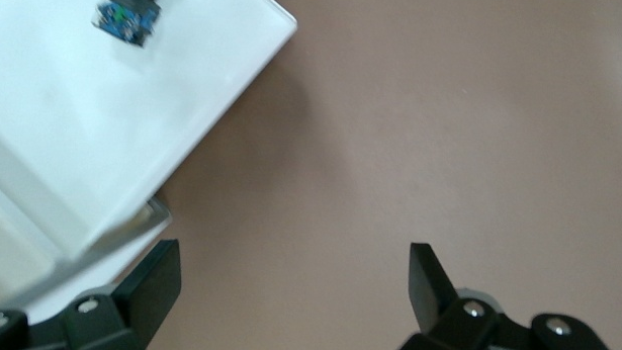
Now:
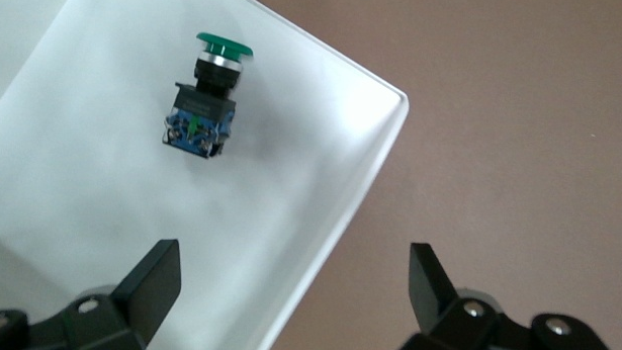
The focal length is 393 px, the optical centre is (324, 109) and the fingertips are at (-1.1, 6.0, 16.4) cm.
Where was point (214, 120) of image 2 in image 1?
[135, 13]
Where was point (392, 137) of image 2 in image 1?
[276, 50]
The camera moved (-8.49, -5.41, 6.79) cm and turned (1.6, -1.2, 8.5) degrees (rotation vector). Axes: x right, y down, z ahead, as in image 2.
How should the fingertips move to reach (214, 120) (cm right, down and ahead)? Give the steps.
Same point in image 1: (135, 13)
Lens distortion: small
Without the rotation = (135, 13) rotated by (-1.6, 1.2, -8.5) degrees = (135, 53)
Parallax in x = 135 − 214 = -79 px
Pixels from centre = 135 − 324 = -189 px
Depth = (focal length × move right − pixels from centre × move ahead) ÷ parallax = (393 × (-8.49) − (-189) × 6.79) ÷ (-79) = (-3336.57 − (-1283.31)) ÷ (-79) = -2053.26 ÷ (-79) = 26.0 cm
Right of the camera = (x − centre x) × depth ÷ focal length = (214 − 324) × 26.0 ÷ 393 = -7.3 cm
Down from the camera = (y − centre y) × depth ÷ focal length = (120 − 109) × 26.0 ÷ 393 = 0.7 cm
Offset = (right, down, depth) − fingertips = (-7.3, 0.7, 26.0) − (-1.1, 6.0, 16.4) = (-6.2, -5.3, 9.6) cm
Between the fingers? no
